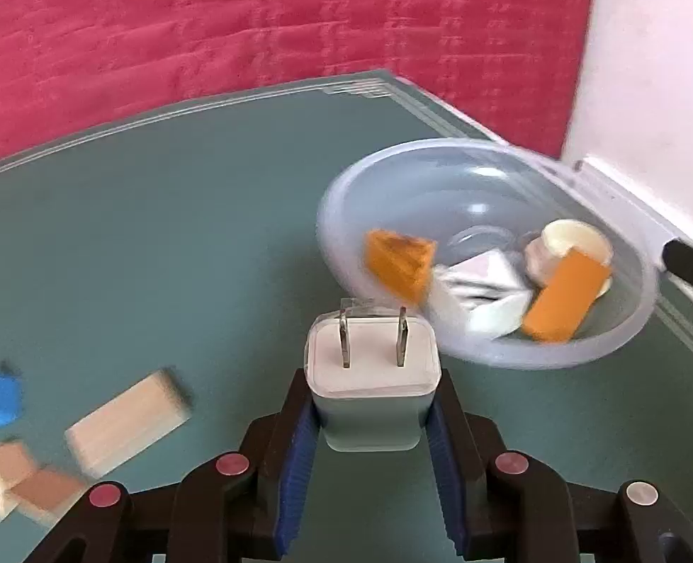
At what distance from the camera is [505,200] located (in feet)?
1.11

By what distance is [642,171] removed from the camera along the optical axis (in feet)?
2.44

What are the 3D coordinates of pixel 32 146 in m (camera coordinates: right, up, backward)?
(-0.404, 0.165, -0.433)

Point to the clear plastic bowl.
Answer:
[334,230]

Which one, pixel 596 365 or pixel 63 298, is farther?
pixel 63 298

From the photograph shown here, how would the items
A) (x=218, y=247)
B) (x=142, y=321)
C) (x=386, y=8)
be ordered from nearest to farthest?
(x=142, y=321) < (x=218, y=247) < (x=386, y=8)

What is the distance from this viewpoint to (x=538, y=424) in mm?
198

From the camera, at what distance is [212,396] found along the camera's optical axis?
212 millimetres

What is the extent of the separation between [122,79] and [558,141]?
874 millimetres

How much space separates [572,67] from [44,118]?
37.27 inches

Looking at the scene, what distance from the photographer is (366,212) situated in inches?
11.80

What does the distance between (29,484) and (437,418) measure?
0.21 meters

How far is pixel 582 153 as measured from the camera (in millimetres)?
872

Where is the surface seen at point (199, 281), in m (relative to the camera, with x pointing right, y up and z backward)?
(-0.095, 0.000, -0.272)

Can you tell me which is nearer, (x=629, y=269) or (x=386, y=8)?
(x=629, y=269)

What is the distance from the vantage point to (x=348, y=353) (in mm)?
101

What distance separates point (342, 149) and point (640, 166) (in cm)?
71.6

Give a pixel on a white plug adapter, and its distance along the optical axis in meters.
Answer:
[371, 368], 0.099 meters

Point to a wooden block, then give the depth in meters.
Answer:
(130, 420), 0.183 meters

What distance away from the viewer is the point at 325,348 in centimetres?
10.3
